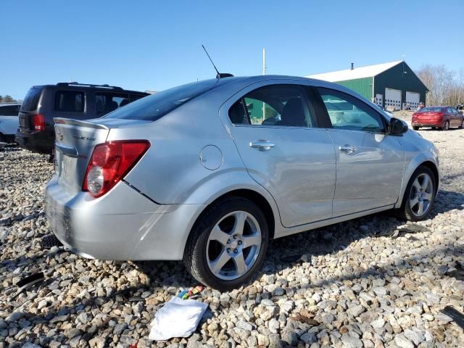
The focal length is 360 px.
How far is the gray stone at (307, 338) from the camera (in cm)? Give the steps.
Endpoints: (300, 338), (316, 338)
Physical size: about 10.2 cm
Apparent size = 316 - 300 = 16 px
Distance = focal length * physical size / apparent size = 360 * 10.2 / 16 = 229.5 cm
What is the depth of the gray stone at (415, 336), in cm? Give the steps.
Endpoints: (407, 328), (422, 342)
Physical size: about 12.5 cm
Apparent size = sqrt((422 - 407)^2 + (342 - 328)^2) = 21 px
Distance = focal length * physical size / apparent size = 360 * 12.5 / 21 = 214.3 cm
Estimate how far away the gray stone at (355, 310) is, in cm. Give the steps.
Endpoints: (347, 310), (364, 310)
Physical size: about 12.1 cm
Apparent size = 364 - 347 = 17 px
Distance = focal length * physical size / apparent size = 360 * 12.1 / 17 = 256.2 cm
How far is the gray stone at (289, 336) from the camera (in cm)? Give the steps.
Endpoints: (290, 330), (290, 345)
Physical size: about 9.8 cm
Apparent size = 345 - 330 = 15 px
Distance = focal length * physical size / apparent size = 360 * 9.8 / 15 = 235.2 cm
